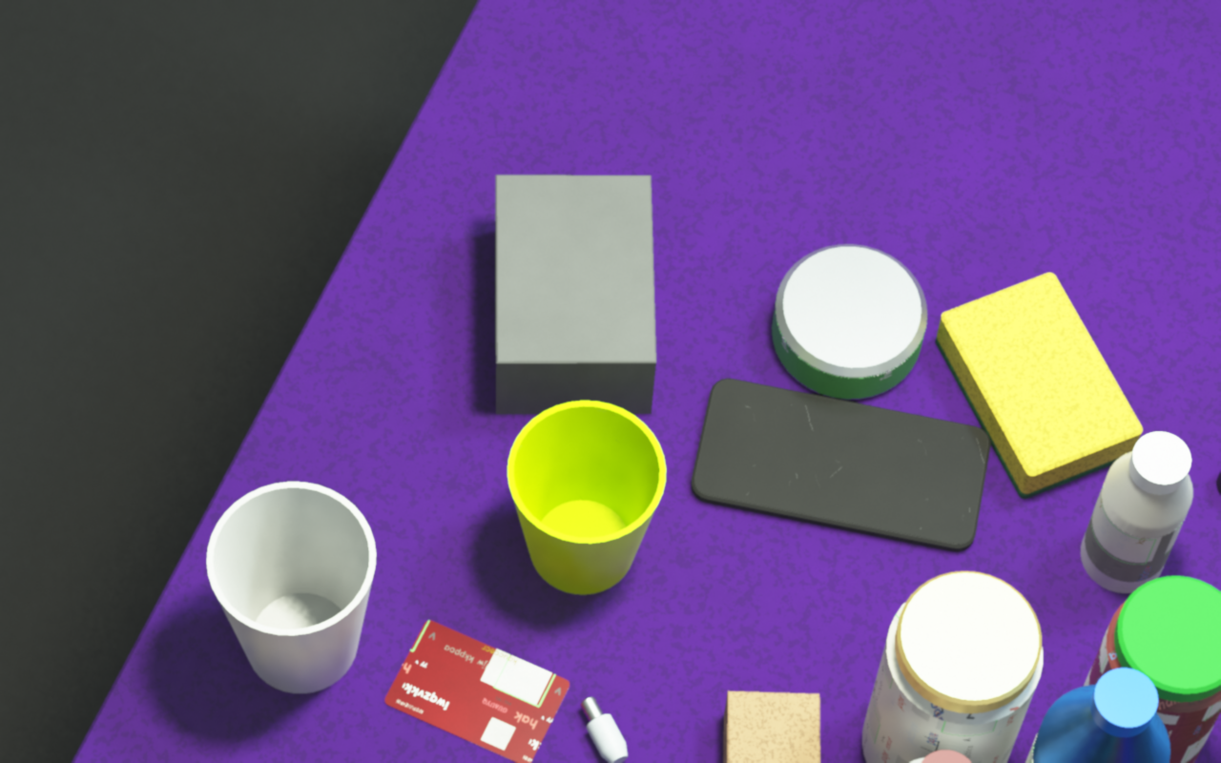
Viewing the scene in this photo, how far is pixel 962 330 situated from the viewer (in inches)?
72.62

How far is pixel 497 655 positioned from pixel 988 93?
0.461 m

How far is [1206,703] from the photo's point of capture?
64.63 inches

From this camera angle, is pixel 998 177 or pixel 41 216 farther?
pixel 41 216

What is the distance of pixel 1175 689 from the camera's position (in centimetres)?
162.5

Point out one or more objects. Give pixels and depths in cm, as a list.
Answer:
- cup (294, 582): 177.8 cm
- can (849, 321): 184.2 cm

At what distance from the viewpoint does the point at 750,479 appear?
5.985ft

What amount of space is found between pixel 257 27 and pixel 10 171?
0.263 m

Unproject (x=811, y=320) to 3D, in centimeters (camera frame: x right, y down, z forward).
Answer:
(11.2, -3.4, 184.1)

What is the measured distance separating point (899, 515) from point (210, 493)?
1098mm

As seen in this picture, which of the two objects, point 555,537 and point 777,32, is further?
point 777,32

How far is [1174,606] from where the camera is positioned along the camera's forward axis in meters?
1.645

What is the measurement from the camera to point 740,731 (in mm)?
1728

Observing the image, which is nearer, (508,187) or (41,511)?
(508,187)

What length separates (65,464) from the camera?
280.4 centimetres

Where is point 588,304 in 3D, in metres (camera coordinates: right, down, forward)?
(-0.012, -0.042, 1.810)

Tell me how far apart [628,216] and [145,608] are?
3.379ft

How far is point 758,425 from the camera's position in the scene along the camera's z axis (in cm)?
184.0
